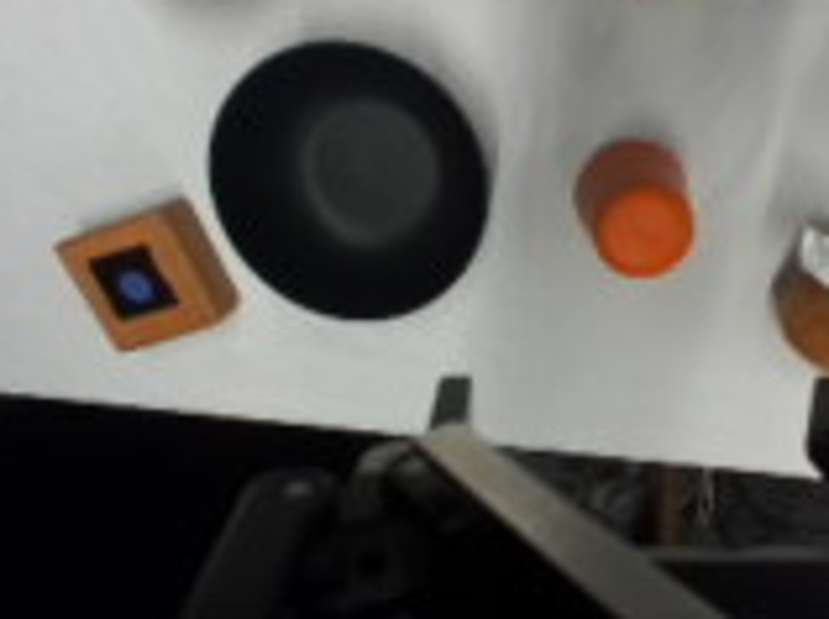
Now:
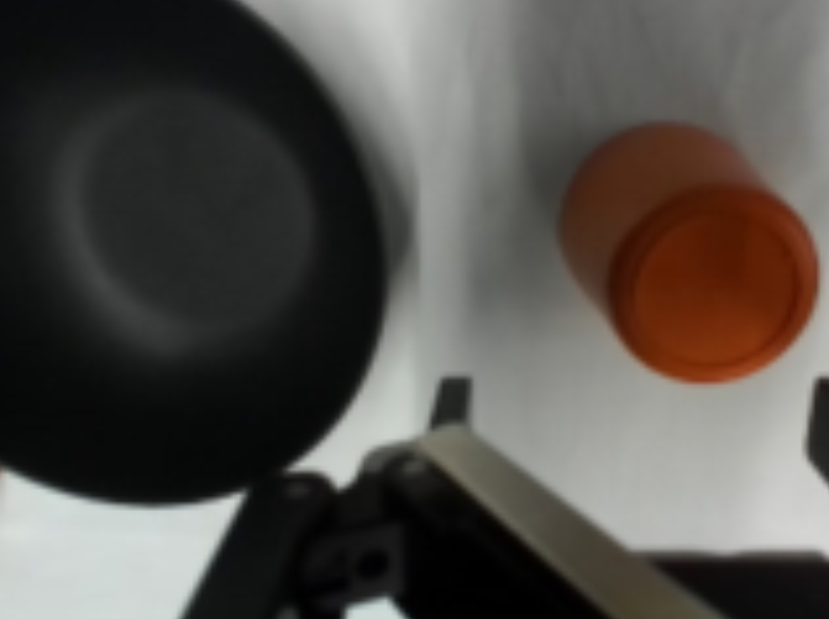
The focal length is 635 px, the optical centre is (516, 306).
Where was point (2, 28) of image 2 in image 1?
[304, 70]
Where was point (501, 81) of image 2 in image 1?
[549, 108]
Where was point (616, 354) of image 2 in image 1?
[599, 266]
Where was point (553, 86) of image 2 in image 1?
[577, 114]
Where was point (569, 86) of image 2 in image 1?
[586, 115]
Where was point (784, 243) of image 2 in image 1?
[675, 214]
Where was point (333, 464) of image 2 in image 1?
[430, 316]
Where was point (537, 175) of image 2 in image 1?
[564, 162]
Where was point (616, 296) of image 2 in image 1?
[597, 233]
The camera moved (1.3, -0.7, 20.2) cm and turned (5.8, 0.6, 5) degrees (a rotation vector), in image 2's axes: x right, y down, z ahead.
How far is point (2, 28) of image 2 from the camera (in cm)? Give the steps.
In image 1: (304, 70)
Lens distortion: small
Without the rotation = (304, 70) rotated by (-5.8, -0.6, -5) degrees = (287, 159)
Parallax in x = 287 - 2 = 285 px
Pixels from centre = 287 - 516 = -229 px
Depth = (focal length * move right - pixels from centre * move ahead) / parallax = (635 * 1.3 - (-229) * 20.2) / 285 = (825.5 - (-4625.8)) / 285 = 5451.3 / 285 = 19.1 cm
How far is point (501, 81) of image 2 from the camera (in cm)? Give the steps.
In image 1: (549, 108)
Lens distortion: small
Without the rotation = (549, 108) rotated by (-5.8, -0.6, -5) degrees = (527, 175)
Parallax in y = 175 - 81 = 94 px
Pixels from centre = 175 - 306 = -131 px
Depth = (focal length * move down - pixels from centre * move ahead) / parallax = (635 * (-0.7) - (-131) * 20.2) / 94 = (-444.5 - (-2646.2)) / 94 = 2201.7 / 94 = 23.4 cm
